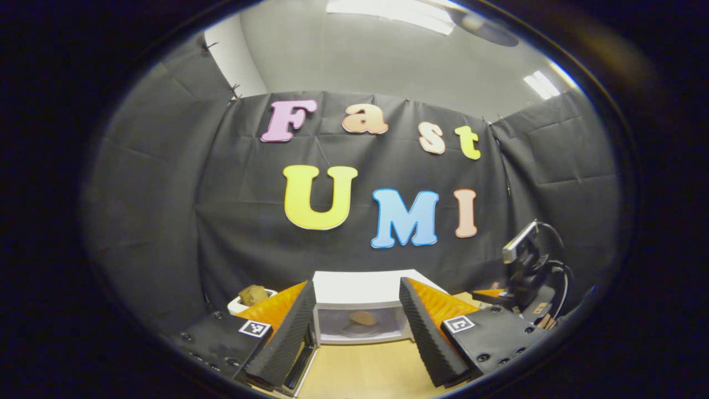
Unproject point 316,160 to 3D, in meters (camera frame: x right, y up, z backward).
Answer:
(-0.188, 0.239, -0.845)

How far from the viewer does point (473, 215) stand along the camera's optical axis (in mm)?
909

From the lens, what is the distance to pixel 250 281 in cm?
68.1

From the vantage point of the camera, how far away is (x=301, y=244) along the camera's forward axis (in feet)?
2.464

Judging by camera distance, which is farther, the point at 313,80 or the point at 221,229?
the point at 313,80

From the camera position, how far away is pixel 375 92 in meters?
2.119

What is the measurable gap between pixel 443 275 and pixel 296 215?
2.830 ft

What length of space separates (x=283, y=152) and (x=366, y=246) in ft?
2.196

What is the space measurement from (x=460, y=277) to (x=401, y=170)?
79.6 cm

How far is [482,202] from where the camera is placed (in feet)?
3.071

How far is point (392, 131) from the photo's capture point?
3.079 ft

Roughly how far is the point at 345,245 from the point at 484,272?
915 millimetres

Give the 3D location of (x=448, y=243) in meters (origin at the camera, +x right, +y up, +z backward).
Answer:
(0.528, -0.259, -0.864)

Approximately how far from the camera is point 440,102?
2099mm

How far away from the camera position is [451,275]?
2.713 ft

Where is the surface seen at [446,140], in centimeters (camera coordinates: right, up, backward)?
(61.1, 46.7, -99.1)

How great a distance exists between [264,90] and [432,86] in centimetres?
247.6

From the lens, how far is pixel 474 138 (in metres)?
1.036

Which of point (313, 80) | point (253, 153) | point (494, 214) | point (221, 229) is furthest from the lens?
point (313, 80)

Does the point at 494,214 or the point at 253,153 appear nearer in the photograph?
the point at 253,153

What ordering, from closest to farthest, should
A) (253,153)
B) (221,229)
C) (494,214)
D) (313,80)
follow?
(221,229) → (253,153) → (494,214) → (313,80)

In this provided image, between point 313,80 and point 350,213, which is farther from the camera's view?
point 313,80

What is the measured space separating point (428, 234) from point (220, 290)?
46.47 inches
